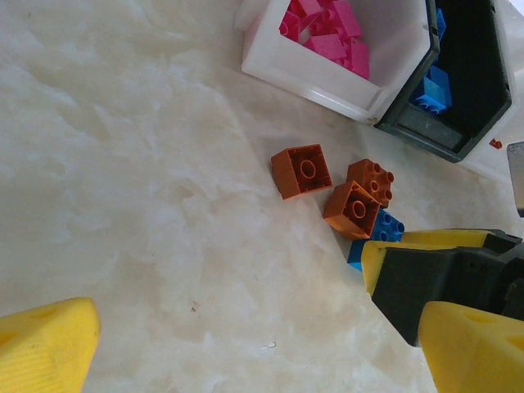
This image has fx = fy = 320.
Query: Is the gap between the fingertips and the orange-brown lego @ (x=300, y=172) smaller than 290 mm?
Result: yes
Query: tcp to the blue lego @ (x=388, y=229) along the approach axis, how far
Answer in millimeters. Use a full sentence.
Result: In the pointing direction, the distance still to close between the jaws and the blue lego @ (x=388, y=229) is 147 mm.
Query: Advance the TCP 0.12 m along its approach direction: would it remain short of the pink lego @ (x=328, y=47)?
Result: yes
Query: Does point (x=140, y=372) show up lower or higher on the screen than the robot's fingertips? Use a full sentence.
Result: Point (x=140, y=372) is lower in the frame.
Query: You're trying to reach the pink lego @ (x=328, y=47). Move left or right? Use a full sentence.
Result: Aligning the TCP with the pink lego @ (x=328, y=47) requires a shift to the right.
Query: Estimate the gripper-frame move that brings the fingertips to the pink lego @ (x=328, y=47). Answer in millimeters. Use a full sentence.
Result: Go 52 mm to the right, 69 mm up and 197 mm forward.
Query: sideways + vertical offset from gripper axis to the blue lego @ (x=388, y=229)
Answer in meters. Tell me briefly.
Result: It's 0.101 m to the right and 0.060 m down.
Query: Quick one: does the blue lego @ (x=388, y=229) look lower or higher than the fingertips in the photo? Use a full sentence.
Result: In the photo, the blue lego @ (x=388, y=229) appears higher than the fingertips.
